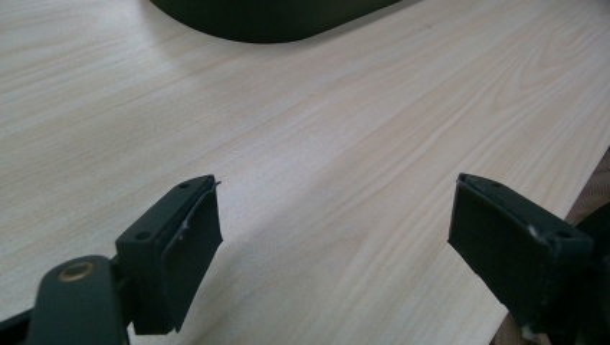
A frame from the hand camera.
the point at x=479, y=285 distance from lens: 6 inches
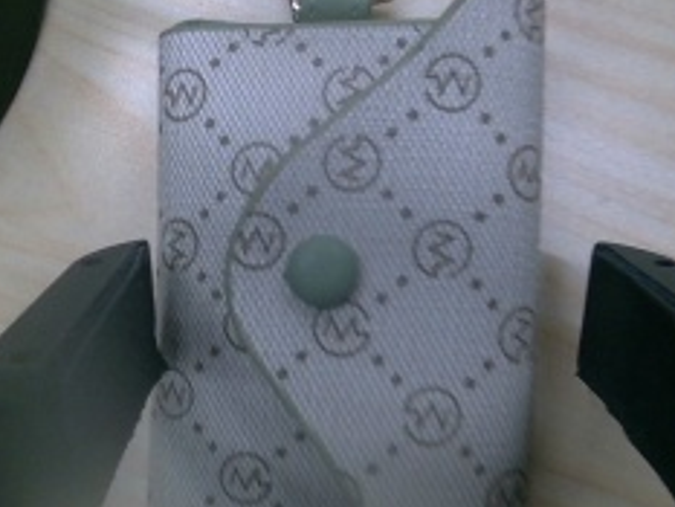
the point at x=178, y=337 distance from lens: 4 inches
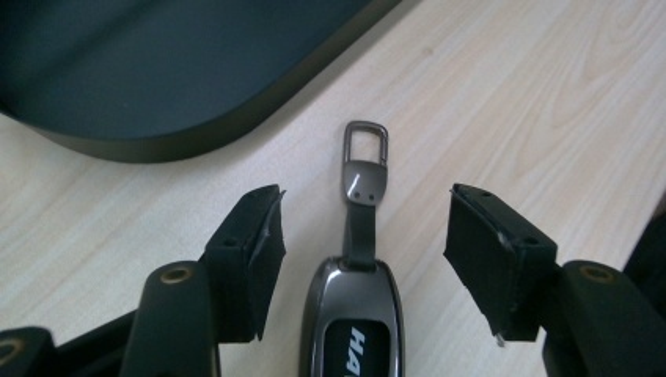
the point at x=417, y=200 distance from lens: 7 inches
